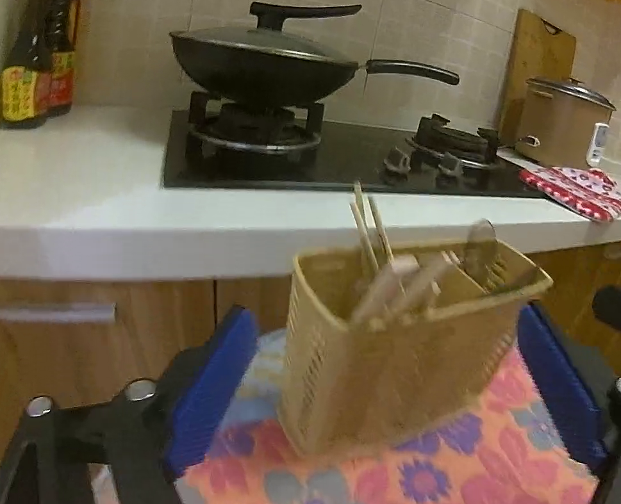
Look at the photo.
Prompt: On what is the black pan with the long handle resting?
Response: The black pan is resting on a burner of the stove.

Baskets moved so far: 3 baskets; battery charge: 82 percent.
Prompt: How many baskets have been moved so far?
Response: So far, 3 baskets have been moved.

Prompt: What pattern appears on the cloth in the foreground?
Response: A colourful floral pattern

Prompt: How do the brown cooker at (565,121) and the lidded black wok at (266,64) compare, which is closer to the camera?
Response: The lidded black wok

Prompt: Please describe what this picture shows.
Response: The picture shows a kitchen in which a gripper is positioned around a beige holder containing utensils, with a counter, a stove and cookware behind it.

